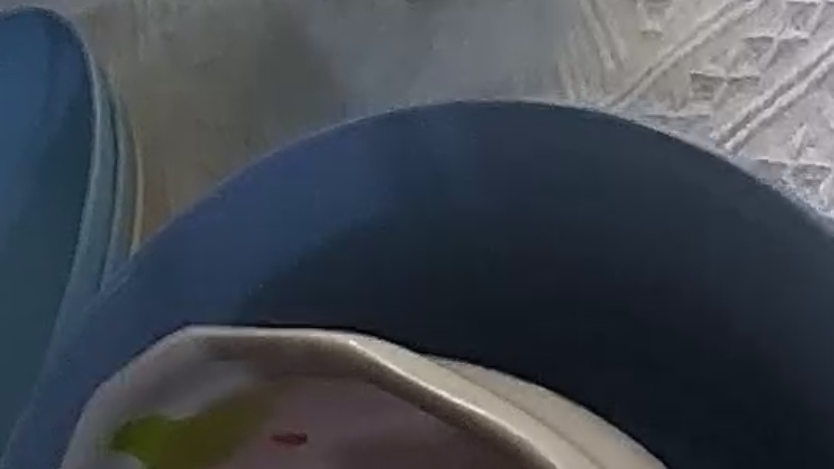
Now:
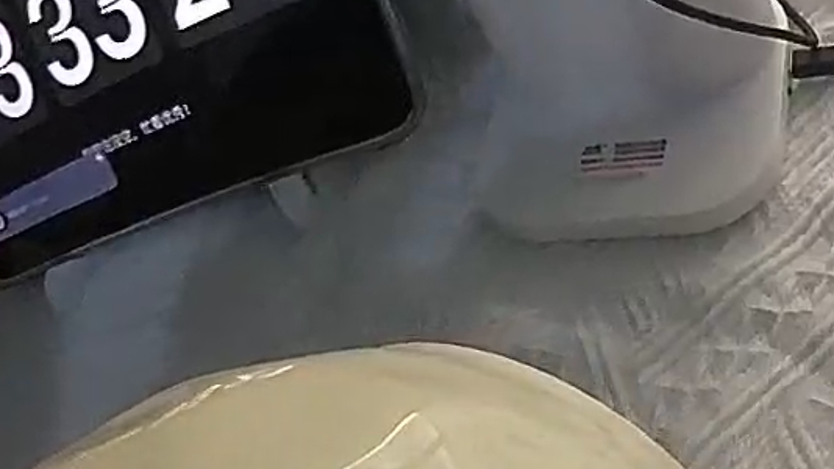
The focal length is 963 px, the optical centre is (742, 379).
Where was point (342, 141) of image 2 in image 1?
out of view
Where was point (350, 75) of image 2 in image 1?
out of view
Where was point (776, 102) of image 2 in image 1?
out of view
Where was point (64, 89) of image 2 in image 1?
out of view
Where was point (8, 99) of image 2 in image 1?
out of view
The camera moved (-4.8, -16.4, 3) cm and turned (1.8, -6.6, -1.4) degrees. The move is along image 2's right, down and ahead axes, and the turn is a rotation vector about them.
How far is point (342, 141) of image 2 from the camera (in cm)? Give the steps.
Same point in image 1: out of view, so can't triangulate
Depth by eye ≈ 31.8 cm
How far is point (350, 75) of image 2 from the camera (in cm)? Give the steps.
Same point in image 1: out of view, so can't triangulate
Depth by eye ≈ 30.3 cm
